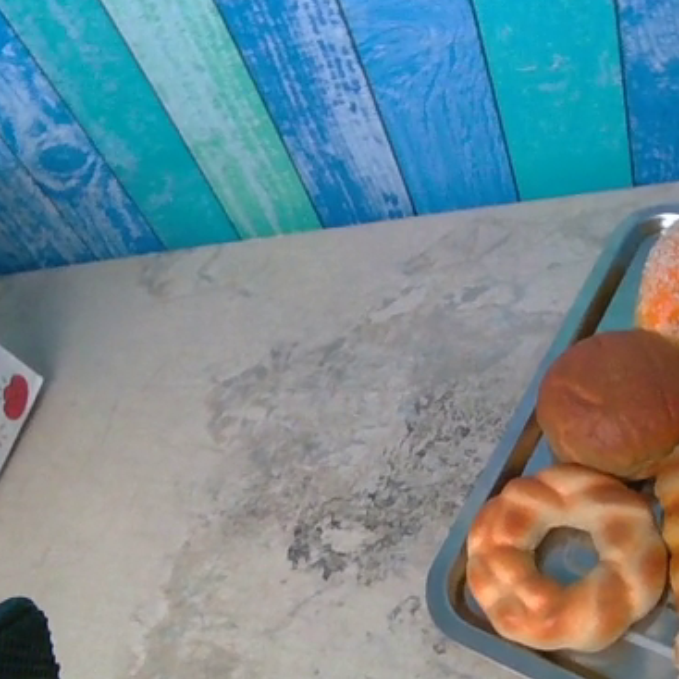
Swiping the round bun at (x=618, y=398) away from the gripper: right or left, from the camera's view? right
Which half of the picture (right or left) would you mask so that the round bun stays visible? left
